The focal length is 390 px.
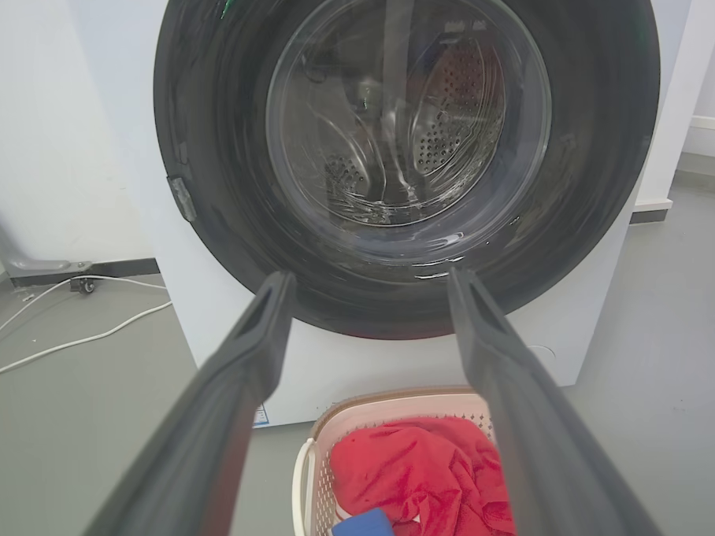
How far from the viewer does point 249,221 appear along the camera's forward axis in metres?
0.423

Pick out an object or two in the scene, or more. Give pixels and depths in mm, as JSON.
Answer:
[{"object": "white woven laundry basket", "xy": [361, 411], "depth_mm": 532}, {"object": "white washing machine", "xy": [125, 138], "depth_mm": 397}]

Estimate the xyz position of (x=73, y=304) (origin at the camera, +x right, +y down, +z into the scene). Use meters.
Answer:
(-0.745, 0.097, 1.062)

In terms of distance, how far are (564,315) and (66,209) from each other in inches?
46.67

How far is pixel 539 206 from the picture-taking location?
42.3 cm

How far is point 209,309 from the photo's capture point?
51.6 centimetres

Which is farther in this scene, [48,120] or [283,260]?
[48,120]

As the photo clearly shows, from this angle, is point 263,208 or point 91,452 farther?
point 91,452

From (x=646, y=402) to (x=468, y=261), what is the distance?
0.489m

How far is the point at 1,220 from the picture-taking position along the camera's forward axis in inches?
40.98

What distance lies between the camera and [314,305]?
1.557 feet

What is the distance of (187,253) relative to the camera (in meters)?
0.468

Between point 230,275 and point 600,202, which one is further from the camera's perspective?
point 230,275

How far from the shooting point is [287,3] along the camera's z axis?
1.085 ft

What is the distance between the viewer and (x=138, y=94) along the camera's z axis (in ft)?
1.235

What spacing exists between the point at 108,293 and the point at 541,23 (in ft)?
3.867

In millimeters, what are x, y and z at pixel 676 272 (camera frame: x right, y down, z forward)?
(836, 14, 939)

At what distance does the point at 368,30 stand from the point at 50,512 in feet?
2.609
